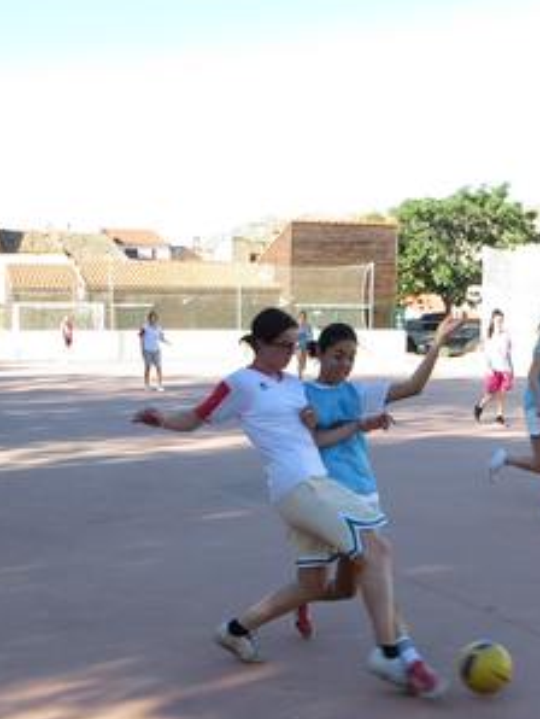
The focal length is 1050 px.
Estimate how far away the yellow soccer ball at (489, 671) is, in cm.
446.5
